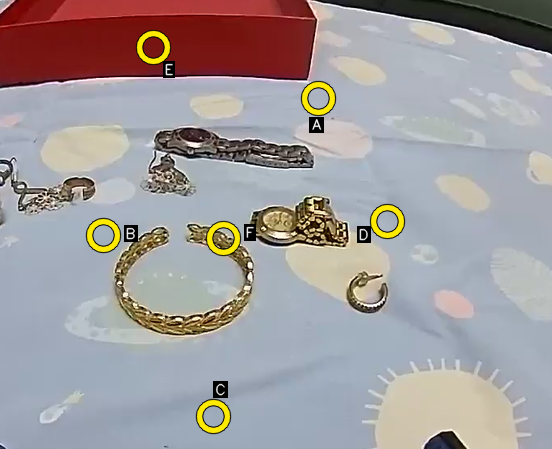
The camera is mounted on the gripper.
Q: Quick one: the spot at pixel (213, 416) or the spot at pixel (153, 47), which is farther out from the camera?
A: the spot at pixel (153, 47)
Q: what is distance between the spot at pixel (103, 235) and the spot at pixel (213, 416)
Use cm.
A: 10.6 centimetres
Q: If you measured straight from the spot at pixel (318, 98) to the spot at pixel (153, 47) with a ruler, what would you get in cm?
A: 12.2 centimetres
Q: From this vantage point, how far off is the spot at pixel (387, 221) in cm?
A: 25.5 centimetres
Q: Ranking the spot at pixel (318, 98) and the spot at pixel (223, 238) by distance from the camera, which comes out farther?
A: the spot at pixel (318, 98)
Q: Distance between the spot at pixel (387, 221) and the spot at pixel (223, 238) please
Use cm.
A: 8.6 centimetres
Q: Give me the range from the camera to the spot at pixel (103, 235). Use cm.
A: 22.7 centimetres
